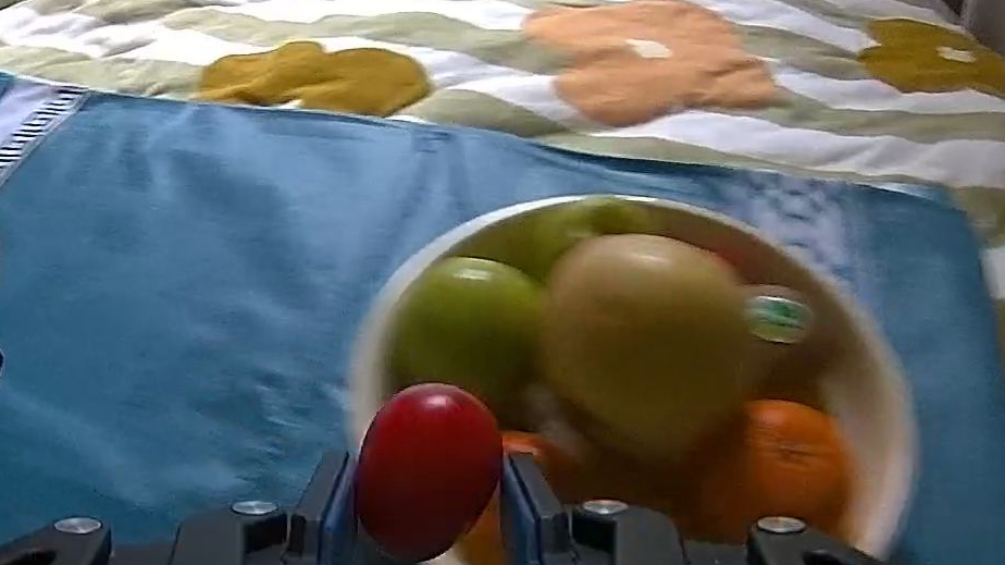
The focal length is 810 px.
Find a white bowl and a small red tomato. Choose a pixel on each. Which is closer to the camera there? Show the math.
White bowl: at (886, 375), depth ≈ 27.0 cm
Small red tomato: at (425, 473), depth ≈ 13.5 cm
Comparison: 13.5 < 27.0
Closer: small red tomato
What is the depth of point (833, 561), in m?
0.08
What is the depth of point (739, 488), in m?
0.23
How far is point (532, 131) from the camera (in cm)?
79.4
